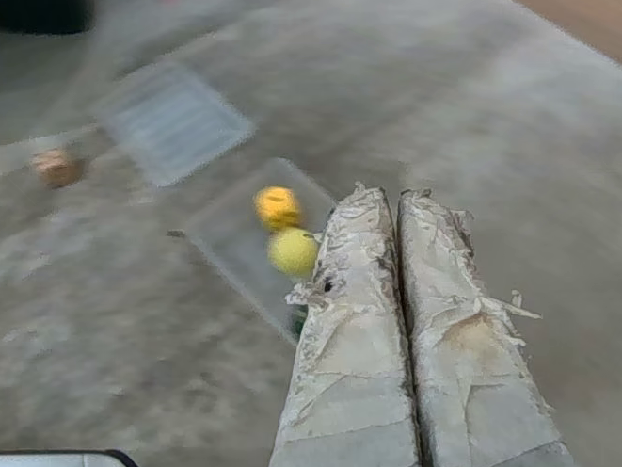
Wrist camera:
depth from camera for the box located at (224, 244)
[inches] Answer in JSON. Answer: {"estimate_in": 35.9}
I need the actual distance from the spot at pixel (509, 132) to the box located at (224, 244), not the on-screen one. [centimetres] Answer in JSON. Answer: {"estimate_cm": 49.8}
